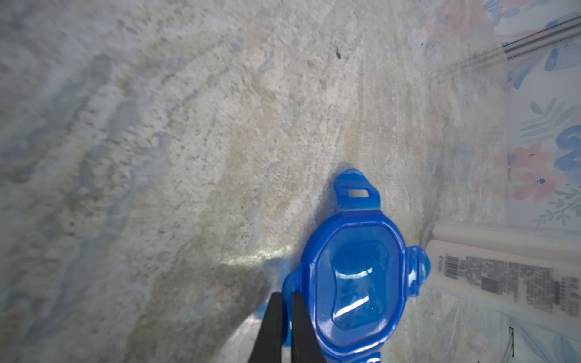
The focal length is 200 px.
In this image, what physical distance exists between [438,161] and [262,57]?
0.772 ft

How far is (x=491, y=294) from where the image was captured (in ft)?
0.548

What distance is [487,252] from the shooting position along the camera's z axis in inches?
6.95

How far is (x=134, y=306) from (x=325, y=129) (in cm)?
11.8

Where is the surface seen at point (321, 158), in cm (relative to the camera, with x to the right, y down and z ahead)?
(2.1, -1.5, 12.3)

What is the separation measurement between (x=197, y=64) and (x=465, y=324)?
0.441 m

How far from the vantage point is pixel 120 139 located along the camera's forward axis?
0.224 ft

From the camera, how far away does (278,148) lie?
10.5cm

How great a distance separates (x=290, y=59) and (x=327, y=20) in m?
0.044

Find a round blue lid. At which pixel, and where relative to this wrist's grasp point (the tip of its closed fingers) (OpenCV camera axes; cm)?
(356, 282), offset (3.9, 0.1, 1.9)

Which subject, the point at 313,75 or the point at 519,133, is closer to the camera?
the point at 313,75

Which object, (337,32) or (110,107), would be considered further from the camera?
(337,32)

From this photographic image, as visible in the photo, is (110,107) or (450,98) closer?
(110,107)

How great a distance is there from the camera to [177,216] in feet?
0.256

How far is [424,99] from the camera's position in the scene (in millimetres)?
212

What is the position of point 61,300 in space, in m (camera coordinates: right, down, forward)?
(-0.067, 0.032, 0.060)

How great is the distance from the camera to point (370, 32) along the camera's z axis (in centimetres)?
15.5

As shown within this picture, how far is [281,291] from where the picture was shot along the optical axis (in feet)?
0.344
